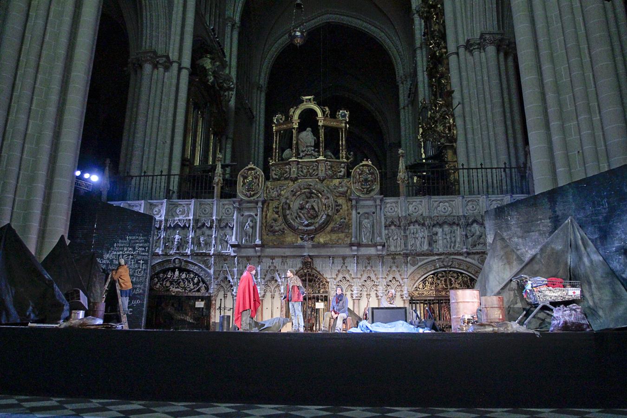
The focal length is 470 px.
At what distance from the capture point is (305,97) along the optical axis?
17406mm

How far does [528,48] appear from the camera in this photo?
1100cm

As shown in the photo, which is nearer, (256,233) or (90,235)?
(90,235)

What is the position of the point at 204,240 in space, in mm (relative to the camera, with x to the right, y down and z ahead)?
(-3587, 1048, 15336)

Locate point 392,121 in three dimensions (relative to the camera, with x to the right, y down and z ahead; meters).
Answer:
(6.43, -7.15, 38.03)

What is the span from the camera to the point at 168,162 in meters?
17.9

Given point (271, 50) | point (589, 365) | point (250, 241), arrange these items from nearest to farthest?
point (589, 365), point (250, 241), point (271, 50)

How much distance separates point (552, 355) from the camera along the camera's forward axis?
5.07 metres

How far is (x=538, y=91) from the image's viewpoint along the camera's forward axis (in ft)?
35.5

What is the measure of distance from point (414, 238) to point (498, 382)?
9844mm

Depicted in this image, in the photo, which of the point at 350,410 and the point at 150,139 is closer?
the point at 350,410

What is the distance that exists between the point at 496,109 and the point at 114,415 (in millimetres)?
15836

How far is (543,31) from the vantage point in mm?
10648

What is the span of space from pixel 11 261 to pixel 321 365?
5489 millimetres

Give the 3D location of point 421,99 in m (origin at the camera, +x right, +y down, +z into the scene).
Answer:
(5.36, -5.45, 23.11)

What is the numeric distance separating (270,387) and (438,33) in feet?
61.1

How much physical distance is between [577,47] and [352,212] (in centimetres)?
764

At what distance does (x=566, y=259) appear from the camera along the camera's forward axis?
7504mm

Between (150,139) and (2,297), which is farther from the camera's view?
(150,139)

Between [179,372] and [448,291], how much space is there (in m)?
10.8

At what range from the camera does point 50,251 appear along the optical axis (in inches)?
371

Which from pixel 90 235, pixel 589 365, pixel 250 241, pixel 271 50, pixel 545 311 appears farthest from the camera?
pixel 271 50

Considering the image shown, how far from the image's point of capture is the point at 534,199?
30.0 ft
